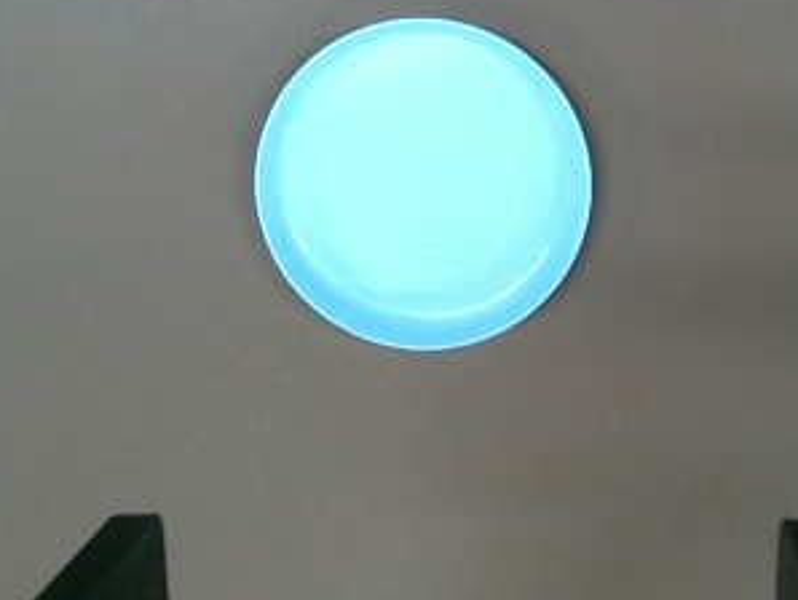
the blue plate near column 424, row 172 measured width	18.7 centimetres
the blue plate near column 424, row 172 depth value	58.9 centimetres
